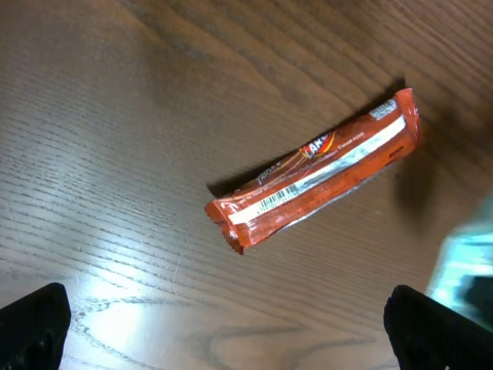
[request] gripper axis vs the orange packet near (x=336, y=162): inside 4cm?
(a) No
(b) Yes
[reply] (a)
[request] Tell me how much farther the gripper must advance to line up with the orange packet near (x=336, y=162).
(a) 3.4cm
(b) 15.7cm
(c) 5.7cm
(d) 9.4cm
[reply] (b)
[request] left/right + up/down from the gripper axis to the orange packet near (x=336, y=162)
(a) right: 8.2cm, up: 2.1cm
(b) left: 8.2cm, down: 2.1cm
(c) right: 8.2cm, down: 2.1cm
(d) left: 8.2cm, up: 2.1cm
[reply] (c)
